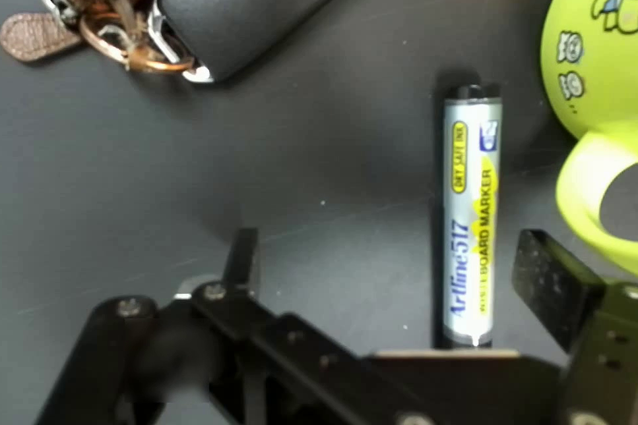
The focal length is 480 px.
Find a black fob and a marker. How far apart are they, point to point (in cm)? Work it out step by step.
Black fob: at (261, 7), depth ≈ 15.1 cm
Marker: at (472, 215), depth ≈ 16.6 cm
Gap in the image plane ≈ 9.7 cm
Depth gap = 16.6 - 15.1 = 1.5 cm
Distance = √(gap in the image plane² + depth gap²) = √(9.7² + 1.5²) = 9.8 cm
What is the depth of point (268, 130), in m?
0.17
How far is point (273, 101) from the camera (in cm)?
16.9
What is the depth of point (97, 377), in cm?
8.7
